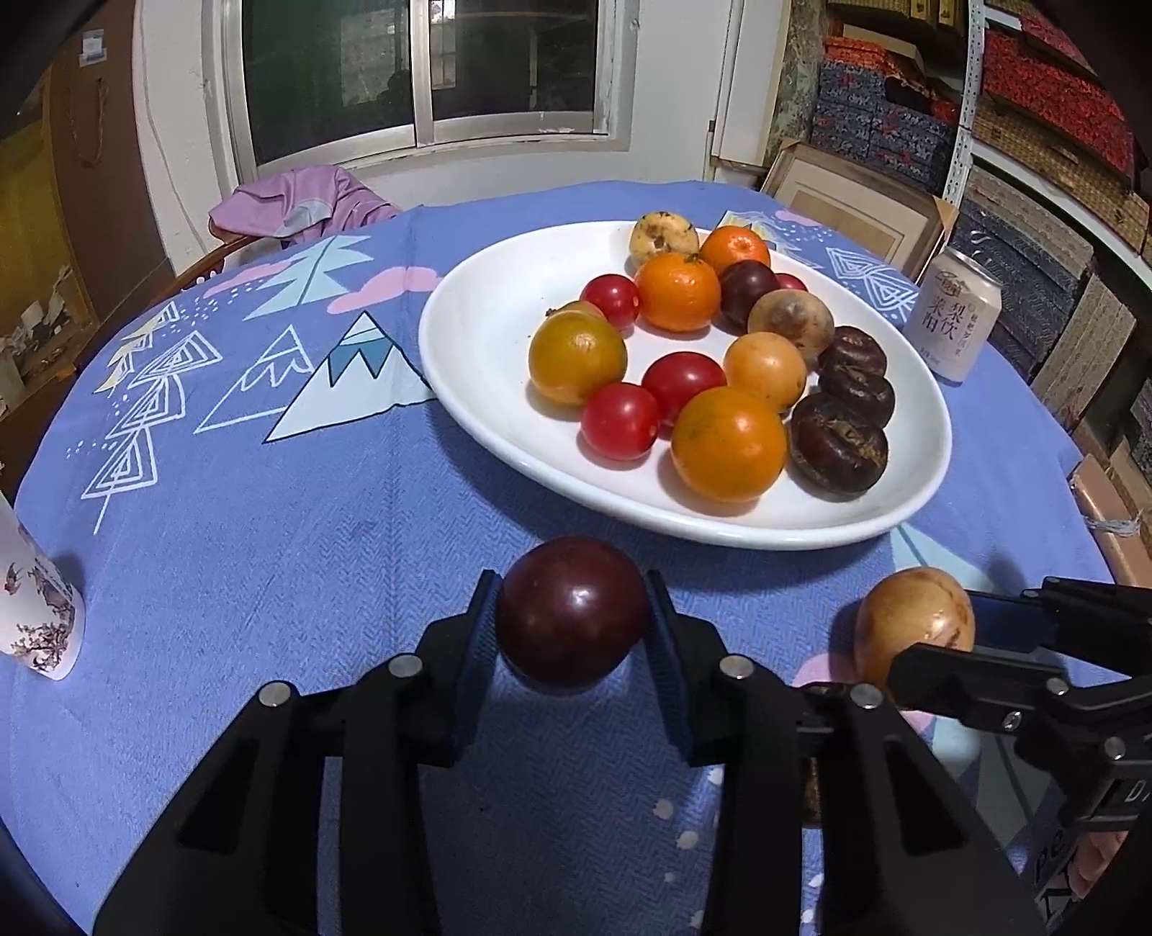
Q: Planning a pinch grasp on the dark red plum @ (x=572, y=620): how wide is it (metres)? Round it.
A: 0.04 m.
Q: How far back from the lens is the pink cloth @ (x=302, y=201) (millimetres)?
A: 656 mm.
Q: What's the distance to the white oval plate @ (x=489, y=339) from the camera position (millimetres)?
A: 197 mm.
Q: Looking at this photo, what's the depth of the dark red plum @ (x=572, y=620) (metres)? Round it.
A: 0.09 m.
